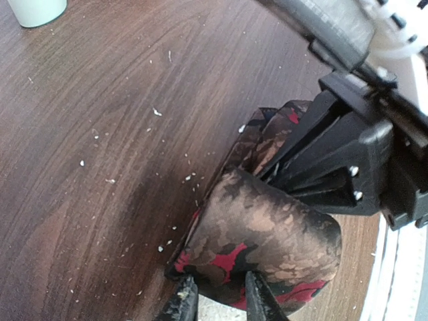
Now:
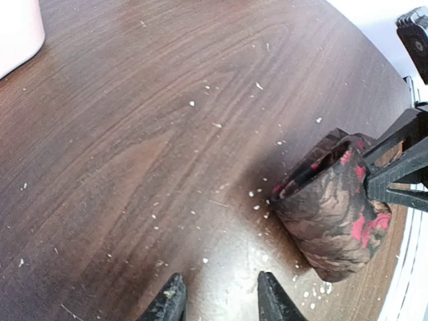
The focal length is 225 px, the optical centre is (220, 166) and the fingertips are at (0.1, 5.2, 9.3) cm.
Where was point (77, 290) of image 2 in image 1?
out of view
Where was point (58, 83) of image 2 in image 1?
out of view
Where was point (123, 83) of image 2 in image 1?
[18, 161]
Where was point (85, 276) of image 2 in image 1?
out of view
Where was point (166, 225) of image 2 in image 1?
[84, 297]
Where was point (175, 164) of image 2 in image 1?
[77, 237]
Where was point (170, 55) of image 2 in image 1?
[57, 110]
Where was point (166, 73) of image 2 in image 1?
[54, 135]
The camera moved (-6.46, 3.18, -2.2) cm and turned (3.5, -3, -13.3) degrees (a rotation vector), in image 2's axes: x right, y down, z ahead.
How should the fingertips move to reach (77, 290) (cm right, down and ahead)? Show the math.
In image 1: out of view, so can't triangulate
Depth by eye ≈ 9.8 cm
Right of the camera ≈ -8.3 cm
Down from the camera ≈ 7.1 cm
From the fingertips = (right, down, depth) - fingertips = (-8.3, 7.1, 9.8) - (0.1, 5.2, 9.3) = (-8.4, 1.9, 0.5) cm
Is that point where the fingertips would close? no
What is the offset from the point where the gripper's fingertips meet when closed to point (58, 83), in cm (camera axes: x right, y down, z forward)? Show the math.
In image 1: out of view, so can't triangulate
Depth by eye ≈ 13.1 cm
Right of the camera ≈ -12.2 cm
Down from the camera ≈ -6.3 cm
From the fingertips = (right, down, depth) - fingertips = (-12.2, -6.3, 13.1) - (0.1, 5.2, 9.3) = (-12.3, -11.5, 3.8) cm
Is that point where the fingertips would close? no
